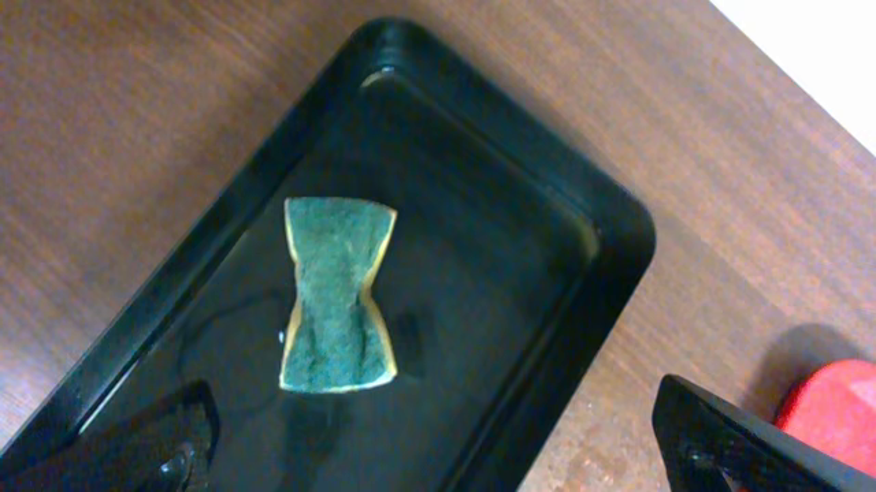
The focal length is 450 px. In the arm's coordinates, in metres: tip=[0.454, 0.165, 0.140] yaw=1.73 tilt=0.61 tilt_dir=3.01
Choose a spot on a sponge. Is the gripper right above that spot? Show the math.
Sponge: at (338, 360)
Where the gripper would land: (385, 346)
Gap right in the picture ≈ -0.022 m
Gap up in the picture ≈ -0.007 m
Picture right, in the arm's axes = (cos(yaw), sin(yaw)) = (cos(1.73), sin(1.73)) = (-0.159, 0.987)
Picture up, in the arm's axes = (-sin(yaw), cos(yaw)) = (-0.987, -0.159)
Move = gap right × picture right + gap up × picture up = -0.022 × (-0.159, 0.987) + (-0.007) × (-0.987, -0.159) = (0.010, -0.021) m
Goal = tip + move = (0.454, 0.165) + (0.010, -0.021) = (0.464, 0.144) m
Length of the move = √(0.010² + (-0.021)²) = 0.023 m
Lined up (within 0.02 m)? 0.023 ≥ 0.02, so no
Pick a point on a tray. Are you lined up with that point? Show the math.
Tray: at (522, 250)
Where the gripper would land: (385, 346)
Gap right in the picture ≈ 0.080 m
Gap up in the picture ≈ 0.052 m
Picture right, in the arm's axes = (cos(yaw), sin(yaw)) = (cos(1.73), sin(1.73)) = (-0.159, 0.987)
Picture up, in the arm's axes = (-sin(yaw), cos(yaw)) = (-0.987, -0.159)
Move = gap right × picture right + gap up × picture up = 0.080 × (-0.159, 0.987) + 0.052 × (-0.987, -0.159) = (-0.064, 0.071) m
Goal = tip + move = (0.454, 0.165) + (-0.064, 0.071) = (0.390, 0.236) m
Length of the move = √((-0.064)² + 0.071²) = 0.096 m
Lined up (within 0.02 m)? 0.096 ≥ 0.02, so no
